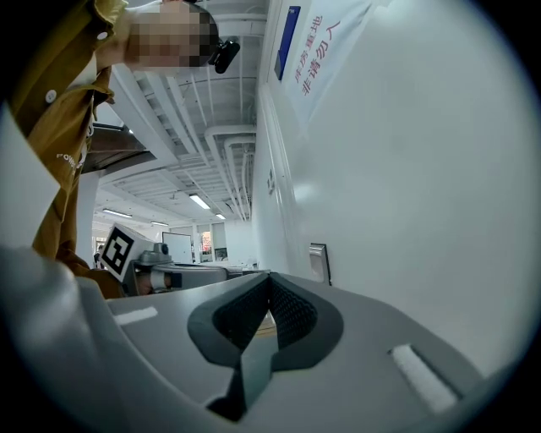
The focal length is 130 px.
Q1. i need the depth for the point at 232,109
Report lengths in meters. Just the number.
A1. 1.170

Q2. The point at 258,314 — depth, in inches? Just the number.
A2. 3.3

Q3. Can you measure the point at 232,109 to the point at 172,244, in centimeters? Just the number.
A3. 216.1

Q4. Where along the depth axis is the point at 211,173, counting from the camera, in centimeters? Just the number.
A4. 220.1

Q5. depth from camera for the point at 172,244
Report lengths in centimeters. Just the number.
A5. 177.7

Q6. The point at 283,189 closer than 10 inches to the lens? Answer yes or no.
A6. No

